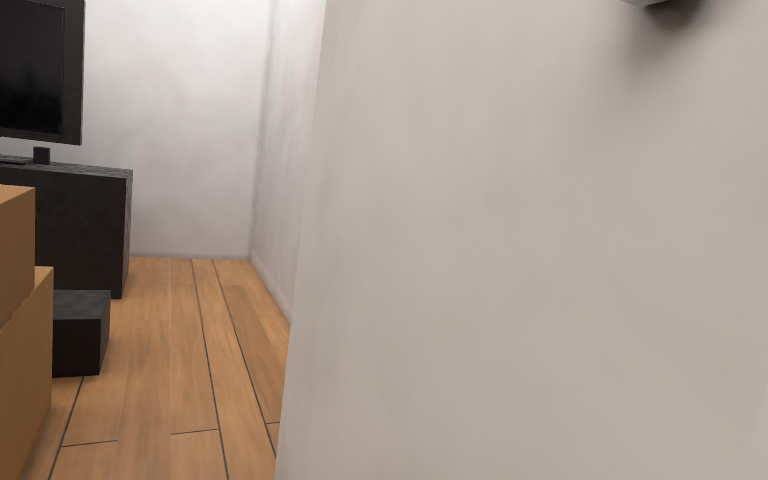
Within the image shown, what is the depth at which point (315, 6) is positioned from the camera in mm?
2127

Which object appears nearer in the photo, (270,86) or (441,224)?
(441,224)

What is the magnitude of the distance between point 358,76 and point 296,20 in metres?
1.97

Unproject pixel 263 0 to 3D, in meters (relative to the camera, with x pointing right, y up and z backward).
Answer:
(-0.759, 1.508, -2.980)

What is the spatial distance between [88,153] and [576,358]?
3.14 meters

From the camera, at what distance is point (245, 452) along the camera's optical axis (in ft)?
4.23

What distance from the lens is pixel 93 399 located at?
143.4 centimetres

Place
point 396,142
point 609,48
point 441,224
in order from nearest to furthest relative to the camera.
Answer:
point 609,48 → point 441,224 → point 396,142

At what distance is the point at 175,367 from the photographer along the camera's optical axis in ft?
5.55

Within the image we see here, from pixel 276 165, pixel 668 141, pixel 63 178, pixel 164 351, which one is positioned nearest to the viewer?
pixel 668 141

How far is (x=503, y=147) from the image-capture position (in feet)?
1.33

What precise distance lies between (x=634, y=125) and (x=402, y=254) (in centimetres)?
31.6

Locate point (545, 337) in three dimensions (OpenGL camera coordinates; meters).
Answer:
(0.120, -0.072, -0.352)

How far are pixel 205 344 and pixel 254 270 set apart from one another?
1186 mm

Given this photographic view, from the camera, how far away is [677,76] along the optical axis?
0.887ft

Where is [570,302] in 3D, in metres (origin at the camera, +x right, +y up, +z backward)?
(0.131, -0.044, -0.332)

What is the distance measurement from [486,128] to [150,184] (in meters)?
2.96

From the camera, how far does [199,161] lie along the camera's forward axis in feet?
9.95

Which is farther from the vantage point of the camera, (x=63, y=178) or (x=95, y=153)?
(x=95, y=153)

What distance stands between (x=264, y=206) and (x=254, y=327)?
3.372ft

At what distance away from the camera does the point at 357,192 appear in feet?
2.33

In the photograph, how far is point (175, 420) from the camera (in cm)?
138.8

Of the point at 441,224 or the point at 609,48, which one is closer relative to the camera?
the point at 609,48
